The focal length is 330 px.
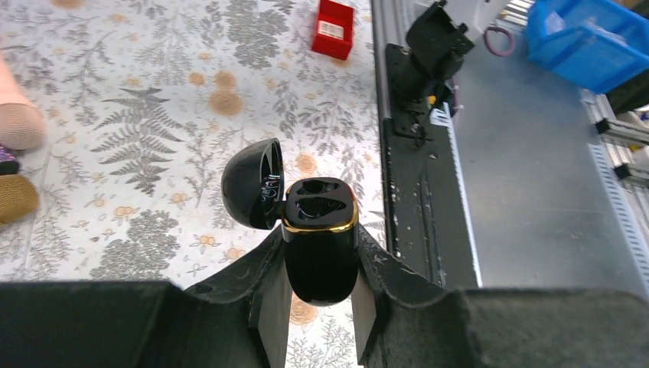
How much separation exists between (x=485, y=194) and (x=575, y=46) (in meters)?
0.422

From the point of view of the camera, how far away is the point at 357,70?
567 mm

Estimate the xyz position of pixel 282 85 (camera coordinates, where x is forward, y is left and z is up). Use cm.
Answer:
(50.5, 6.8, 15.6)

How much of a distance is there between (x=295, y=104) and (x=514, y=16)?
661mm

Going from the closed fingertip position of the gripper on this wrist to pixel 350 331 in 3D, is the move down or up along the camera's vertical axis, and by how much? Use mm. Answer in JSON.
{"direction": "down", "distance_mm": 150}

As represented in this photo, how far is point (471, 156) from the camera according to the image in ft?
1.826

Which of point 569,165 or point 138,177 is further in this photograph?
point 569,165

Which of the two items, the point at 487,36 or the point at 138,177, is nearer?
the point at 138,177

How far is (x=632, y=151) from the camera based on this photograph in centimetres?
71.1

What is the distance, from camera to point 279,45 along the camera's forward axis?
537 millimetres

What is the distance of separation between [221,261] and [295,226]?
31.5 cm

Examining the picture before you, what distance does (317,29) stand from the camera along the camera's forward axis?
1.762 ft

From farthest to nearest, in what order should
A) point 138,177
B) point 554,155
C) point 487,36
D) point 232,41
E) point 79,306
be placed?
point 487,36 > point 554,155 > point 232,41 > point 138,177 > point 79,306

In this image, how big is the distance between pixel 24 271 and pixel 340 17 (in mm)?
570

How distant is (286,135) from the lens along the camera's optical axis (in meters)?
0.470

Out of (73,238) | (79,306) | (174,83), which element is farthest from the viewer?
(174,83)

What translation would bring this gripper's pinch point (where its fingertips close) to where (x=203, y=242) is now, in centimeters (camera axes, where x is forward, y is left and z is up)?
(22.8, 13.9, -4.4)

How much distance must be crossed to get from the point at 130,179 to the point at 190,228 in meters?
0.091

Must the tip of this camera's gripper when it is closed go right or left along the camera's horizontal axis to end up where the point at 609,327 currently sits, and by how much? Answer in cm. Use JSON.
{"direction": "right", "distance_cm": 2.9}

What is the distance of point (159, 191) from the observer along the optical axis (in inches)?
15.19

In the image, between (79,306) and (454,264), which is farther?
(454,264)

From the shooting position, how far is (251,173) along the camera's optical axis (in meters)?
0.108

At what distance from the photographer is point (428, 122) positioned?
0.554 meters

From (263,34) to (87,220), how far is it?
0.374 metres

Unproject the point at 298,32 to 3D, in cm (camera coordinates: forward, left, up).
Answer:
(56.3, 4.8, 26.6)

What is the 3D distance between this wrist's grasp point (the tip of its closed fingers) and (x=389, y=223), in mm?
326

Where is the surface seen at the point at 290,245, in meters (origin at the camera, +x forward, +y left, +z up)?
(0.091, 0.010, -0.016)
